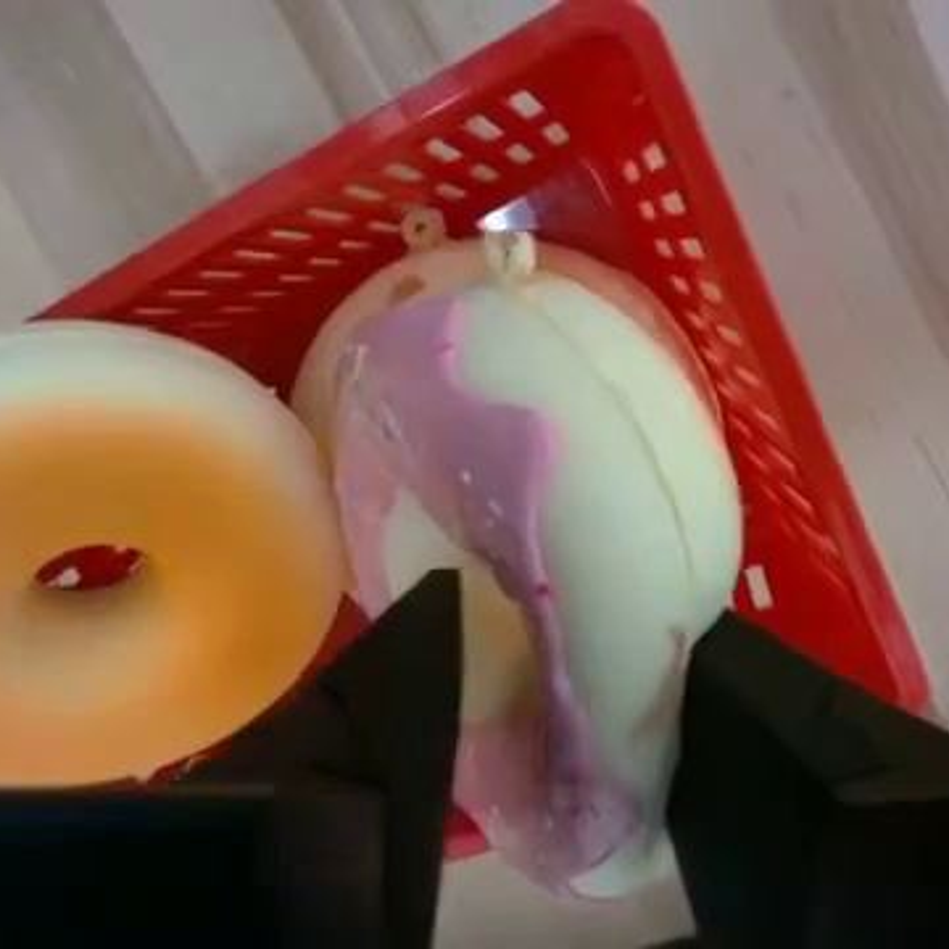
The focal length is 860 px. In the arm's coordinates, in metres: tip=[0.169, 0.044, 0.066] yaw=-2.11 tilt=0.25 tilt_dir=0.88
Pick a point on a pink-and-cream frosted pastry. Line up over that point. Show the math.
Pink-and-cream frosted pastry: at (539, 502)
Where the gripper would land: (564, 612)
Offset right in the picture ≈ 0.000 m
Offset up in the picture ≈ 0.022 m
Picture right, in the arm's axes = (cos(yaw), sin(yaw)) = (cos(-2.11), sin(-2.11)) = (-0.513, -0.858)
Picture up, in the arm's axes = (-sin(yaw), cos(yaw)) = (0.858, -0.513)
Move = offset right × picture right + offset up × picture up = 0.000 × (-0.513, -0.858) + 0.022 × (0.858, -0.513) = (0.019, -0.011) m
Goal = tip + move = (0.169, 0.044) + (0.019, -0.011) = (0.188, 0.033) m
Length of the move = √(0.019² + (-0.011)²) = 0.022 m
Already lined up (within 0.02 m)? 0.022 ≥ 0.02, so no
